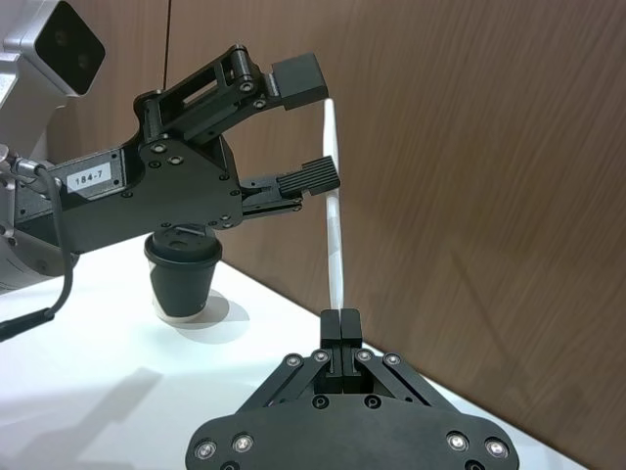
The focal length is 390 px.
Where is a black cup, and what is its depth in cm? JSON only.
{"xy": [184, 279], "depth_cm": 43.5}
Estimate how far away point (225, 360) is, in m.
0.436
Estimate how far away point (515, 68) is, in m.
0.354
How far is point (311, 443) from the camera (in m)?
0.093
